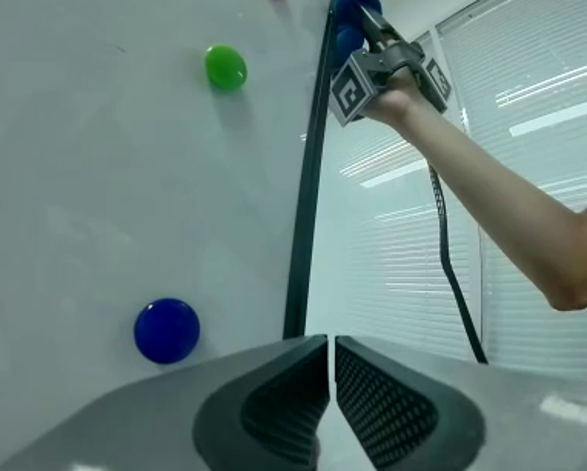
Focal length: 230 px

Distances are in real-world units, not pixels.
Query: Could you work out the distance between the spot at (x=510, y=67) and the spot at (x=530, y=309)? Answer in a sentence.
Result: The straight-line distance between the spot at (x=510, y=67) and the spot at (x=530, y=309) is 69.3 cm.
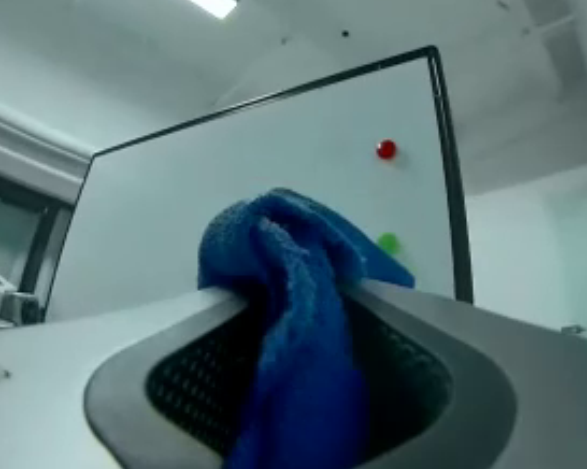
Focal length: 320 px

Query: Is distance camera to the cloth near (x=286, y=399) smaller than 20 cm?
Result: yes
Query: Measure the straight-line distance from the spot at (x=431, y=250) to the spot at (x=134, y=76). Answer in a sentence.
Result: The actual distance between the spot at (x=431, y=250) and the spot at (x=134, y=76) is close to 275.7 cm.
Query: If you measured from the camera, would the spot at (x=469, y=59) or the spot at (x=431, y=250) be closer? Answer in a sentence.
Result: Checking the spot at (x=469, y=59) against the spot at (x=431, y=250), the one with less depth is the spot at (x=431, y=250).
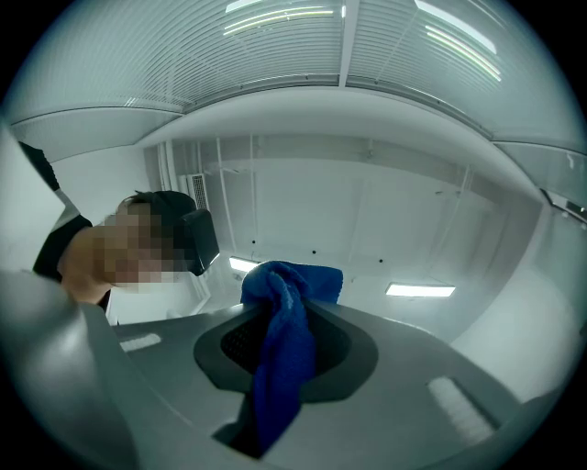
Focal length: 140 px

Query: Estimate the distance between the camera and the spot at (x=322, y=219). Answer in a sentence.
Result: The distance between the lens and the spot at (x=322, y=219) is 171.4 cm.
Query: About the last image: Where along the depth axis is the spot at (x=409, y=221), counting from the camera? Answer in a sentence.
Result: From the look of it, the spot at (x=409, y=221) is 142.6 cm from the camera.
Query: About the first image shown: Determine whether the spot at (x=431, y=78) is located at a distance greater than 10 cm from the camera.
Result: yes
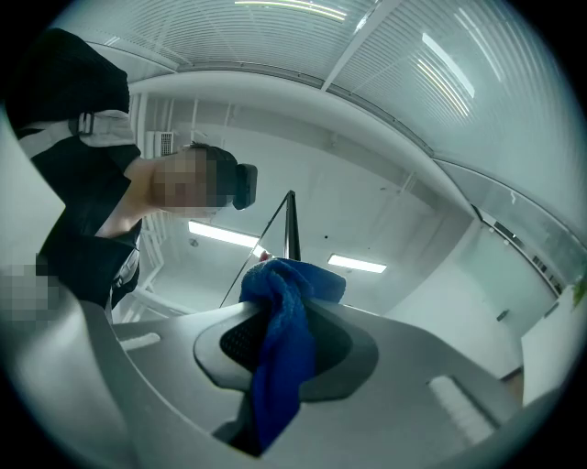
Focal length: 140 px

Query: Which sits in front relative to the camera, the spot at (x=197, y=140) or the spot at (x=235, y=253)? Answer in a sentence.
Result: Of the spot at (x=197, y=140) and the spot at (x=235, y=253), the camera is closer to the spot at (x=197, y=140).
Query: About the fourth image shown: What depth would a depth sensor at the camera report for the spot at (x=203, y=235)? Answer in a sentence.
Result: In camera coordinates, the spot at (x=203, y=235) has a depth of 150.8 cm.
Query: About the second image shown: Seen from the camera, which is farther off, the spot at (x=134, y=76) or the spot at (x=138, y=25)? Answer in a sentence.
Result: Comparing the spot at (x=138, y=25) and the spot at (x=134, y=76), the more distant object is the spot at (x=134, y=76).
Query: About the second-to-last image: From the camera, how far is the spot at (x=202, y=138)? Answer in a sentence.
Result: From where the picture was taken, the spot at (x=202, y=138) is about 129.3 cm away.
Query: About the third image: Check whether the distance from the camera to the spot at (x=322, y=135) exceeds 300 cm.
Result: no
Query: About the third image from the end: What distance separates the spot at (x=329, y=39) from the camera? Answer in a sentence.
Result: Measured from the camera, the spot at (x=329, y=39) is 212.9 cm away.
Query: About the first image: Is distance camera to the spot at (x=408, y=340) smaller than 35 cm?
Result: no
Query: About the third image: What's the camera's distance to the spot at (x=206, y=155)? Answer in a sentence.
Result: The depth of the spot at (x=206, y=155) is 156.6 cm.
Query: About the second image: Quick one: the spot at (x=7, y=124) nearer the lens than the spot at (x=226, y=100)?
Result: yes
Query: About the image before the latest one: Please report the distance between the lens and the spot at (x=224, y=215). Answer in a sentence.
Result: The camera's distance to the spot at (x=224, y=215) comes out to 194.6 cm.
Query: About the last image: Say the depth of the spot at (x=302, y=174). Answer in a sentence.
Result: In camera coordinates, the spot at (x=302, y=174) has a depth of 172.2 cm.
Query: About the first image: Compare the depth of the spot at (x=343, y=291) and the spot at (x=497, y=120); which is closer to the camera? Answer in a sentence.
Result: Between the spot at (x=343, y=291) and the spot at (x=497, y=120), the one closer to the camera is the spot at (x=497, y=120).
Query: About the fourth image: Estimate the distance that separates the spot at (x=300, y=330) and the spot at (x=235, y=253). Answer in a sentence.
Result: The estimated distance from the spot at (x=235, y=253) to the spot at (x=300, y=330) is 225.6 cm.
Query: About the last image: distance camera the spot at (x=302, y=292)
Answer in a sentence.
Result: The image puts the spot at (x=302, y=292) at a depth of 10.0 cm.
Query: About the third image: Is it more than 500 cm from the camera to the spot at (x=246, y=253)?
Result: no
